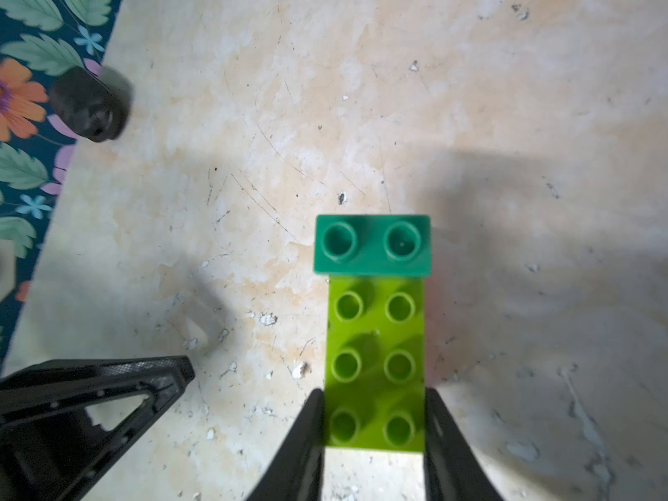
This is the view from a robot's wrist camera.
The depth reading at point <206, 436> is 7.8 inches.
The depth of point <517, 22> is 4.8 inches.
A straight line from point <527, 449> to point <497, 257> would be 2.7 inches long.
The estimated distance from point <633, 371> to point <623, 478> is 1.3 inches.
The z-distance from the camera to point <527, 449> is 3.9 inches.
